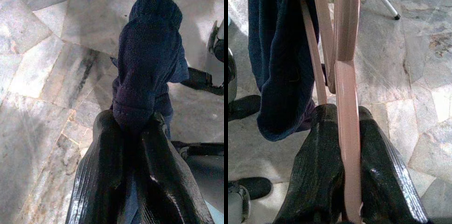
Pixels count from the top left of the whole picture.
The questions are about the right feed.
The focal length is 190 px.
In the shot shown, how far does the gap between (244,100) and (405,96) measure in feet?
2.322

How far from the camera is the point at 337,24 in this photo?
61mm

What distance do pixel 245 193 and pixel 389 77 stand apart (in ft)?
2.518

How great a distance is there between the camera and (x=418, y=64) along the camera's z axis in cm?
98.7

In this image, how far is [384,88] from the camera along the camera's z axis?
35.03 inches

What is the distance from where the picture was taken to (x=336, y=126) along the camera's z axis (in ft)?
0.226

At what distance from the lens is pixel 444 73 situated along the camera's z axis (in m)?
1.020

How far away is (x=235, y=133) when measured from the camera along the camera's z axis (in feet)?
2.166

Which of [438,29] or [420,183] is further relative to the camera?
[438,29]

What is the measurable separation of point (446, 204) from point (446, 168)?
153 mm

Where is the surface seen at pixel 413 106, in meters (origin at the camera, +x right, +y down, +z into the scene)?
(0.358, -0.024, 0.907)

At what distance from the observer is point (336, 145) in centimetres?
6.3

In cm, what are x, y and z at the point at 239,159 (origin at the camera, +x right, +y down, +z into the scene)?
(-34.7, 16.5, 64.3)

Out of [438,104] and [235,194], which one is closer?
[235,194]

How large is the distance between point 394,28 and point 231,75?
0.905m

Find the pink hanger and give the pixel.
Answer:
(345,70)

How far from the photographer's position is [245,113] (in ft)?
2.201

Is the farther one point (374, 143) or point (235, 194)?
point (235, 194)
